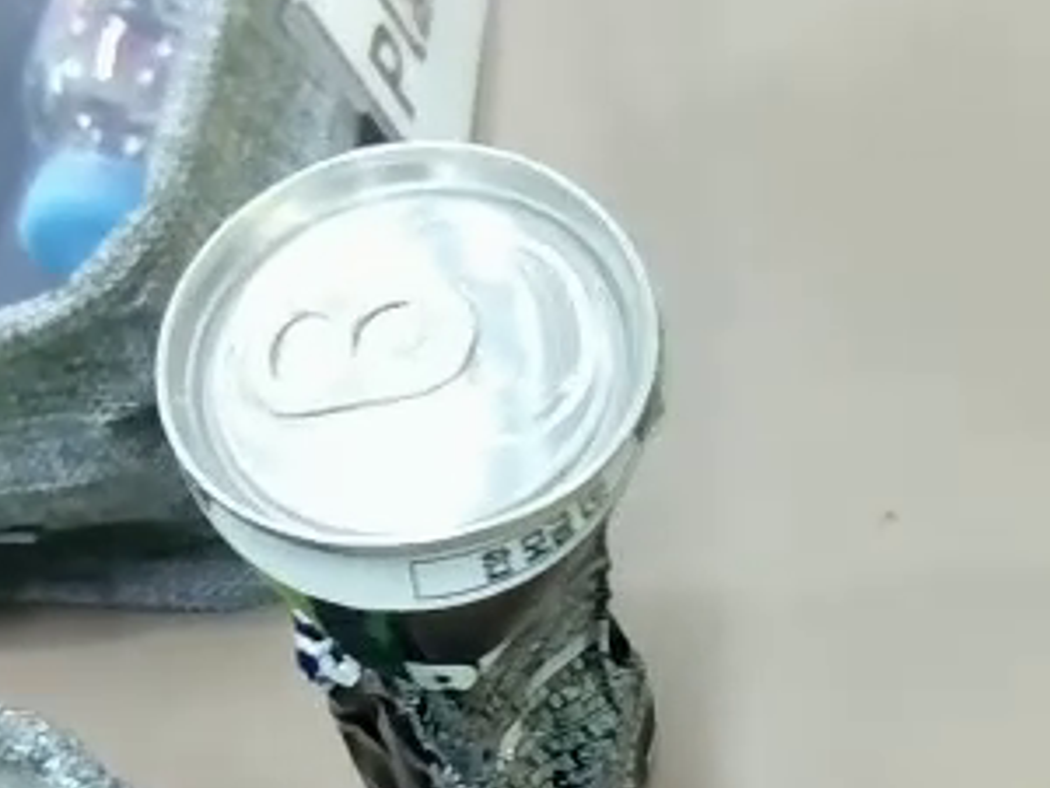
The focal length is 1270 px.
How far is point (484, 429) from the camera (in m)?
0.127
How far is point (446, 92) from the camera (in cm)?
29.7
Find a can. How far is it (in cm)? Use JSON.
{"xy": [411, 355], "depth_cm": 13.0}
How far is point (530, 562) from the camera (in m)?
0.126
